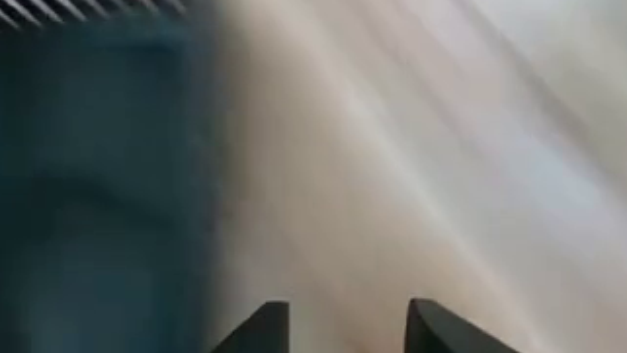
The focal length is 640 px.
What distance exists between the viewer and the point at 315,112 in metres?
0.16

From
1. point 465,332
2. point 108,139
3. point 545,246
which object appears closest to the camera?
point 465,332

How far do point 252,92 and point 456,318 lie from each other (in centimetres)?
8.9

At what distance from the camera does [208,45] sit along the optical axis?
16.8 centimetres

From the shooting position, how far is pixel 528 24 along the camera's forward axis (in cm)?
15.4

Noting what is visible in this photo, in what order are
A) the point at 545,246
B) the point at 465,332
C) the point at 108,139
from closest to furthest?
1. the point at 465,332
2. the point at 545,246
3. the point at 108,139

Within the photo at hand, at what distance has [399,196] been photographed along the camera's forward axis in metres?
0.15

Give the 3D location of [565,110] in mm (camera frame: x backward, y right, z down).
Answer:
(-149, 58, -15)

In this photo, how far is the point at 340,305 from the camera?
0.15 m

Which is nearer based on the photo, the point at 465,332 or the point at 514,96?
the point at 465,332

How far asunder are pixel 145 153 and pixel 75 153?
0.02 meters

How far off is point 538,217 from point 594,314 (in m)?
0.03

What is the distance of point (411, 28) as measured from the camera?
0.521 ft

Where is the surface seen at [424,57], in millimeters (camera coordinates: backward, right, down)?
(-157, 27, -29)

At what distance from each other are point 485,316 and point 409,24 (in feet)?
0.24

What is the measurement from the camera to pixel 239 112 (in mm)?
164

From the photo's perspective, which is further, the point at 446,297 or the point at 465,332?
the point at 446,297

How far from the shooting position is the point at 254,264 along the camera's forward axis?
157 millimetres

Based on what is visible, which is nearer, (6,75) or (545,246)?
(545,246)

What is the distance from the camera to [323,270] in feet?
0.51

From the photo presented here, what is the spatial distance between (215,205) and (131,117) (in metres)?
0.03

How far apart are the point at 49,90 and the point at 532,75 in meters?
0.13

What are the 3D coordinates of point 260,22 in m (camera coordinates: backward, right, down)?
(-0.166, -0.014, -0.040)
